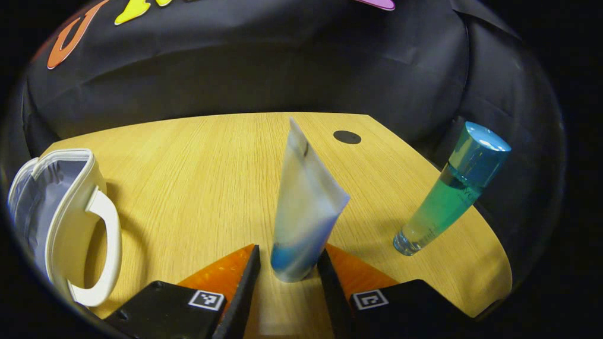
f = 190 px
Which is at a greater distance from the camera, pixel column 419, row 119 or the wooden table near column 199, row 177?
pixel column 419, row 119
Which is at a greater distance from the camera, pixel column 147, row 235 or pixel column 216, row 288?
pixel column 147, row 235
Which is at a greater distance from the camera, pixel column 150, row 254 or pixel column 246, row 87?
pixel column 246, row 87
Which is at a greater distance from the camera, pixel column 266, row 307 or pixel column 259, row 256?
pixel column 259, row 256
Straight-line distance, pixel column 246, row 87 to the wooden table near column 199, row 177?
roughly 10.3 in
Determine the distance from pixel column 150, row 254 to pixel column 216, row 288.
roughly 4.1 in
